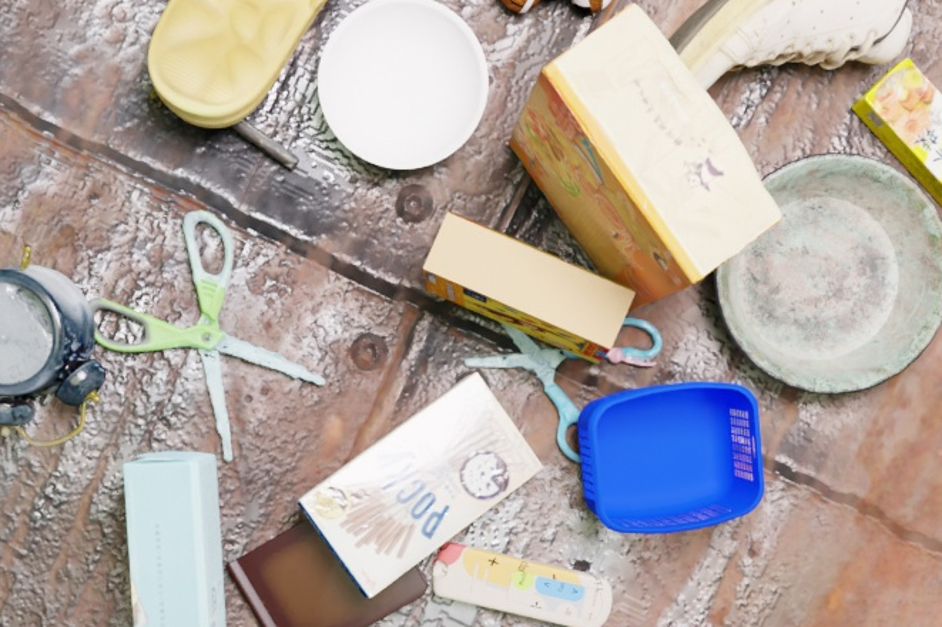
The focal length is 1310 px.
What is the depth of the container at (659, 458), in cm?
86.9
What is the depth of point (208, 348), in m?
0.879
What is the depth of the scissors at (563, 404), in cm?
89.8
